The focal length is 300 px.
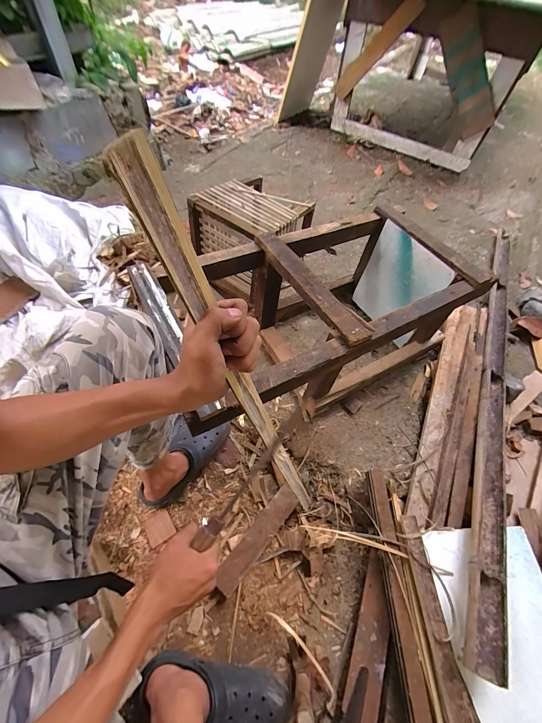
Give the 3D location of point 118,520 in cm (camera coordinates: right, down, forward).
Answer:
(-37.9, 39.6, 75.3)

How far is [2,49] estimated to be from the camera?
100.6 centimetres

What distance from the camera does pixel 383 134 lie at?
2.136 meters

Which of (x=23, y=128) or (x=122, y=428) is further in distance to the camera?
(x=23, y=128)

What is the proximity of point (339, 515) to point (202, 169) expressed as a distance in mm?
2010

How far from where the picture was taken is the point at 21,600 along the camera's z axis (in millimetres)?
325

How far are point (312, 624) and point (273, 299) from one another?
81.7 cm

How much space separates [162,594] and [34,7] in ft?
6.484

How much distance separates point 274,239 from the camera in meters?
0.823

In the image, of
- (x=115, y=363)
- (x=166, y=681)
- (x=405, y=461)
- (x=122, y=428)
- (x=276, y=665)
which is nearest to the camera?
(x=122, y=428)

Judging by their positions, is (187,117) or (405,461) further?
(187,117)

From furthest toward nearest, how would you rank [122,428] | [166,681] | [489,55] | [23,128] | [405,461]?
[489,55]
[23,128]
[405,461]
[166,681]
[122,428]

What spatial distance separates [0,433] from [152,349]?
0.631 ft

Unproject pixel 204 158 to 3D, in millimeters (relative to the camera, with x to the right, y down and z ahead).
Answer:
(-409, -1250, 1865)

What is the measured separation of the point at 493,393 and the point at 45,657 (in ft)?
3.712

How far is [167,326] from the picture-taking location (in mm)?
611

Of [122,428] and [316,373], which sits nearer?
[122,428]

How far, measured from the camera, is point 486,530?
0.686 metres

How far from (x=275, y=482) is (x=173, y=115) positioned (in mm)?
2449

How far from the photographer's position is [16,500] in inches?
13.99

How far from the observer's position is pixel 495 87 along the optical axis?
1647mm

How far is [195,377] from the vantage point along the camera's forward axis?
10.59 inches

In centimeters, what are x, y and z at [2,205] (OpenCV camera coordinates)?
(-92.2, -53.8, 104.2)
